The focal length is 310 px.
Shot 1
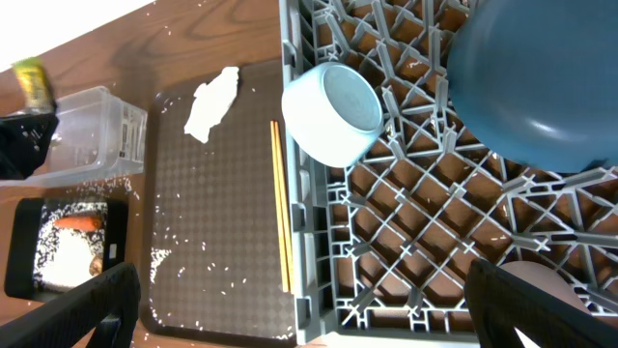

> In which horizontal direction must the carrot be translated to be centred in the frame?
right
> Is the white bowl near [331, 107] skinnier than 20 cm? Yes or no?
Yes.
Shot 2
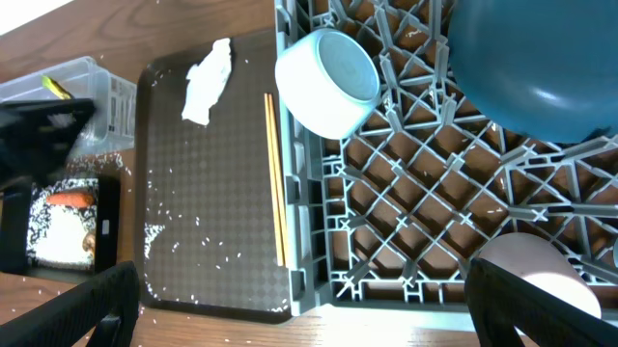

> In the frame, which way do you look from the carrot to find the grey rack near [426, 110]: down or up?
up
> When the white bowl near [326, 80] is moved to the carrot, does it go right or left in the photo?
left
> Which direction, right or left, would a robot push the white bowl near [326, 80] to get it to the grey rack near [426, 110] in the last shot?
right
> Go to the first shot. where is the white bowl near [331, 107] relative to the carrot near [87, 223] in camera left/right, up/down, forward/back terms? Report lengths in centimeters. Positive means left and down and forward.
[-41.3, -15.4, -24.9]
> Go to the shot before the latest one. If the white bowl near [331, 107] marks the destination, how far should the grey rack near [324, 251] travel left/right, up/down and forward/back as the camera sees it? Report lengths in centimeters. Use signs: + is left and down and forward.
[-0.1, -16.0, -8.4]
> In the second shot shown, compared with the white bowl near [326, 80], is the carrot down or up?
down
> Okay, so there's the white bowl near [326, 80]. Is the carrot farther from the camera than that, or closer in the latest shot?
farther
